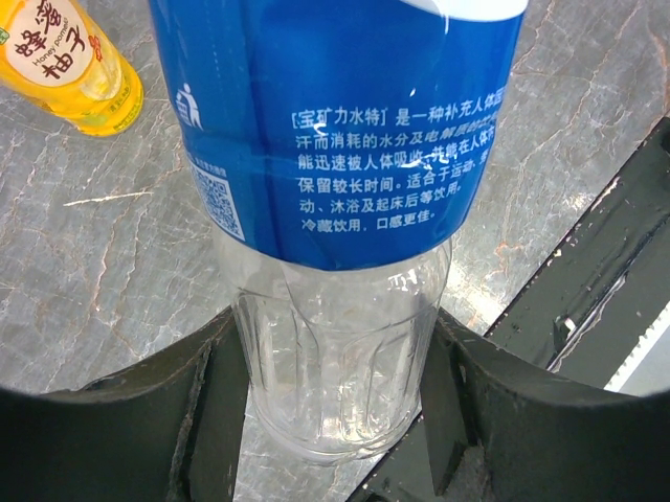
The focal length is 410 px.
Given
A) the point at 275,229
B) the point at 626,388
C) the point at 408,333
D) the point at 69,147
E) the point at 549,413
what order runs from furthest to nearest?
1. the point at 626,388
2. the point at 69,147
3. the point at 408,333
4. the point at 275,229
5. the point at 549,413

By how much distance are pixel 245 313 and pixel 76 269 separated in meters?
0.280

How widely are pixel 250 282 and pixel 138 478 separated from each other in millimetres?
47

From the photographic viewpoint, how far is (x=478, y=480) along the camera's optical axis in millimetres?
77

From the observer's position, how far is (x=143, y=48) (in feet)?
1.097

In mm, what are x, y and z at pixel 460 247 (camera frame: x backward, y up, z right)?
(-360, 4, 104)

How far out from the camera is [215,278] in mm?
336

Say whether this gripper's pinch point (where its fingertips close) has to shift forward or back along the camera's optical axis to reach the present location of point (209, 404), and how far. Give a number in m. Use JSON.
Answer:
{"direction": "back", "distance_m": 0.058}

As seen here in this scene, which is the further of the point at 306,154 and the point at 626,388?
the point at 626,388

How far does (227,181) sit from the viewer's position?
7.1 cm

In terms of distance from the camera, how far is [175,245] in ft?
1.092

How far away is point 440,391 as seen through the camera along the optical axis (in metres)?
0.105

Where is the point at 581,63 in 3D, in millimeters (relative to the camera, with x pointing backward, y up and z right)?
(-378, 176, 224)

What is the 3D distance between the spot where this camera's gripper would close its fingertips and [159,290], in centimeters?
23.2

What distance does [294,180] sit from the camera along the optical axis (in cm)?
6.7

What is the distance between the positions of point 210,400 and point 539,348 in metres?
0.344

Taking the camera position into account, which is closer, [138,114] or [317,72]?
[317,72]

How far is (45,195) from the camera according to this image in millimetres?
323

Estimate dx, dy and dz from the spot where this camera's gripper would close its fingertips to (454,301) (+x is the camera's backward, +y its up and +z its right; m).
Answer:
(-0.209, -0.024, 0.101)

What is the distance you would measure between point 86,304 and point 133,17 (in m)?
0.238

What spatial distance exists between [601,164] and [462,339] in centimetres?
36.3

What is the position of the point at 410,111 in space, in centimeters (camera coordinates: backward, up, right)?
(-6.1, 2.1, 1.0)

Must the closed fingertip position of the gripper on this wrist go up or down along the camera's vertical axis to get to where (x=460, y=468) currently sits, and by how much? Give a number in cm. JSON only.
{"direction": "down", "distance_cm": 2.7}

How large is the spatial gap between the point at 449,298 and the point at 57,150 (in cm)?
34.6

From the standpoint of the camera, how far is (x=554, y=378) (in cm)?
7.8

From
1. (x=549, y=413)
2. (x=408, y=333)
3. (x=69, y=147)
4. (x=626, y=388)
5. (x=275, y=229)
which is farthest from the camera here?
(x=626, y=388)

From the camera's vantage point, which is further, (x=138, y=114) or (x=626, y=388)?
(x=626, y=388)
